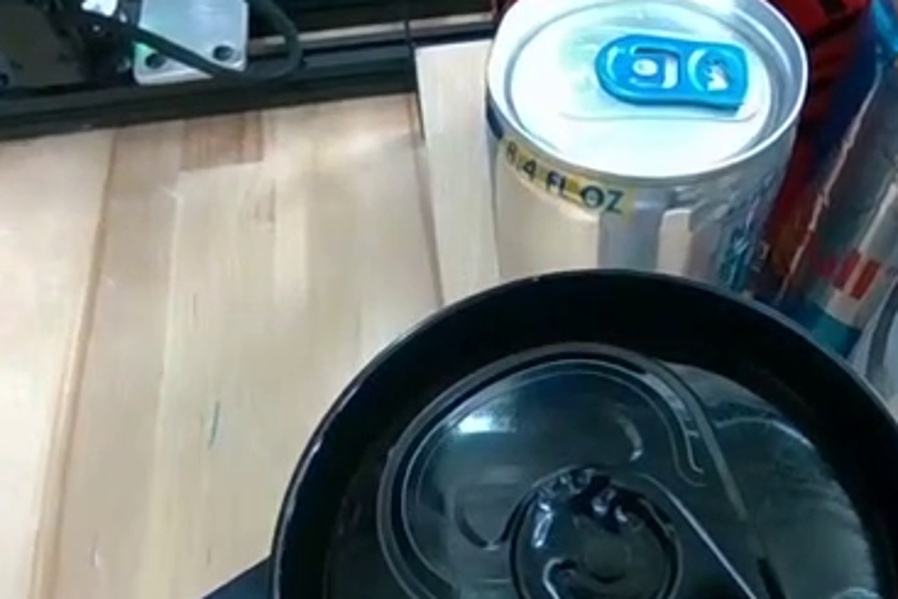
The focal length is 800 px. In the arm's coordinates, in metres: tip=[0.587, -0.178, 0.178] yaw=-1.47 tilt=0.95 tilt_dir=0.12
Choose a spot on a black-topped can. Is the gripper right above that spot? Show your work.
Black-topped can: at (617, 565)
Spot straight below the gripper: (610, 549)
Gap right in the image ≈ -0.001 m
Gap up in the image ≈ -0.014 m
Image right, in the arm's axes = (cos(yaw), sin(yaw)) = (cos(-1.47), sin(-1.47)) = (0.101, -0.995)
Image up, in the arm's axes = (-sin(yaw), cos(yaw)) = (0.995, 0.101)
Move = gap right * image right + gap up * image up = -0.001 * (0.101, -0.995) + (-0.014) * (0.995, 0.101) = (-0.014, 0.000) m
New position = tip + move = (0.587, -0.178) + (-0.014, 0.000) = (0.573, -0.178) m
Length of the move = sqrt((-0.014)^2 + 0.000^2) = 0.014 m
Lined up (within 0.02 m)? 0.014 < 0.02, so yes
